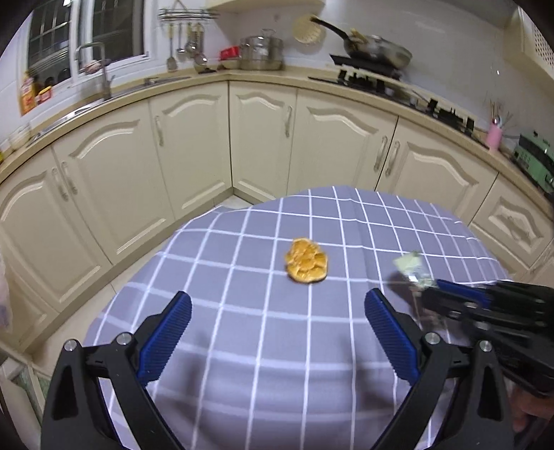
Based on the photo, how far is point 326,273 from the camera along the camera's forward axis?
17.6 cm

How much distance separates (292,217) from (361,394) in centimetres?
18.2

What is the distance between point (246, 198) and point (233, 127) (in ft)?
1.471

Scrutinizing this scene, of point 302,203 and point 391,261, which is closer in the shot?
point 391,261

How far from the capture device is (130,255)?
0.921m

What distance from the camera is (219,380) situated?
4.51 inches

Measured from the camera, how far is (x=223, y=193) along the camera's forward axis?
51.54 inches

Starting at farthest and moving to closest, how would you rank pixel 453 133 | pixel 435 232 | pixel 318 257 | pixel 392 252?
pixel 453 133 > pixel 435 232 > pixel 392 252 > pixel 318 257

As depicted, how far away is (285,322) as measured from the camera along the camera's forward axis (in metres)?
0.151

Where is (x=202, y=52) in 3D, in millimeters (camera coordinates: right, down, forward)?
(-527, -1244, 1137)

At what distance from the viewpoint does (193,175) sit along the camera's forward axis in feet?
3.469

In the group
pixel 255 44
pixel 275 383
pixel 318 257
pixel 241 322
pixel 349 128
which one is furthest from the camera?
pixel 255 44

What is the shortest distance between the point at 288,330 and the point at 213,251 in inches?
3.85

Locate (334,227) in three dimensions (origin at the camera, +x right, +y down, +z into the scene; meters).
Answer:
(0.061, 0.003, 0.227)

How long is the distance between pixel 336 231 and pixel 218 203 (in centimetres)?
118.0

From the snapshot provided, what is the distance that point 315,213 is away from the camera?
242 millimetres

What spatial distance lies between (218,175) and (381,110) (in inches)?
36.05

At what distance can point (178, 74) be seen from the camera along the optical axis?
109.8 centimetres

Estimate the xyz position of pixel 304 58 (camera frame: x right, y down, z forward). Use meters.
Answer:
(0.179, -1.086, 1.119)

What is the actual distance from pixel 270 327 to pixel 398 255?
0.491 ft

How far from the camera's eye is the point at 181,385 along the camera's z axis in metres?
0.107

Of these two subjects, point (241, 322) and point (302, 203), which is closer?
point (241, 322)

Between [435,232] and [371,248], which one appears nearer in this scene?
[371,248]
